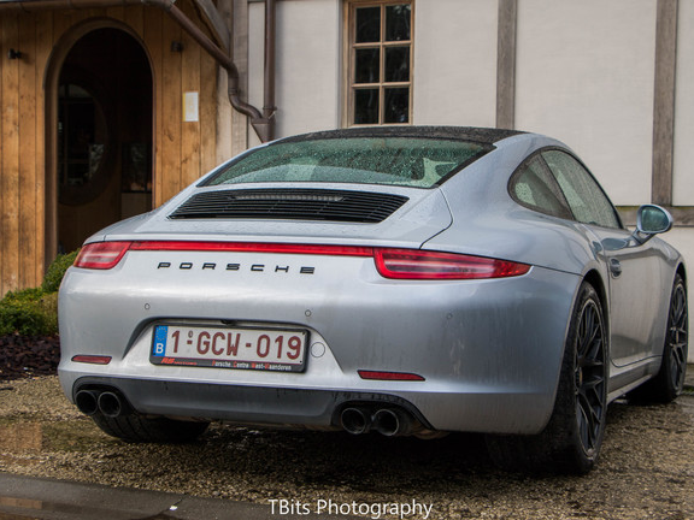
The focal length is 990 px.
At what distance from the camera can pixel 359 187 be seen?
339cm

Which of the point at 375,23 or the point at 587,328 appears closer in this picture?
the point at 587,328

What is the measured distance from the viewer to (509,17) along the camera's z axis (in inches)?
327

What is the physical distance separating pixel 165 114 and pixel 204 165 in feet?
2.19

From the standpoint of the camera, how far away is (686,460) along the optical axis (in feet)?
12.9

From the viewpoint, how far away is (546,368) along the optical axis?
314 centimetres

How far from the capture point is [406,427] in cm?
299

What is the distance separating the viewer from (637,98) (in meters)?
7.92

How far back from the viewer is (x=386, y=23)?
8.98 m

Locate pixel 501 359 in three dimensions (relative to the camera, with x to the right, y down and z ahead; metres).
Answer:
(0.47, 0.30, 3.01)

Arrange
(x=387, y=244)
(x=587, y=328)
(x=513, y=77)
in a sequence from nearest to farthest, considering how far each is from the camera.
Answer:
1. (x=387, y=244)
2. (x=587, y=328)
3. (x=513, y=77)

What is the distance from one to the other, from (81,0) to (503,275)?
6.92m

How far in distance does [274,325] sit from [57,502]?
0.90 meters

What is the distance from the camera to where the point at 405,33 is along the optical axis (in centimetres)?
892

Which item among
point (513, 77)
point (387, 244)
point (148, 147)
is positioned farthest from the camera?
point (148, 147)

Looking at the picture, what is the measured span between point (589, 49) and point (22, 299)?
5.51 meters

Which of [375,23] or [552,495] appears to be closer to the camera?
[552,495]

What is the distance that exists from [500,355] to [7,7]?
7.75 meters

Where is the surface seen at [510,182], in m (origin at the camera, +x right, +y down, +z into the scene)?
(0.59, -0.28, 3.56)

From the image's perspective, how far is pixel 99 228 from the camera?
13770 mm

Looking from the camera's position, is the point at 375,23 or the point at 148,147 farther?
the point at 148,147

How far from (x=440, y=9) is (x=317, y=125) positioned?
1.51 metres

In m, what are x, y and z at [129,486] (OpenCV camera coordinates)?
(-0.73, 0.77, 3.35)
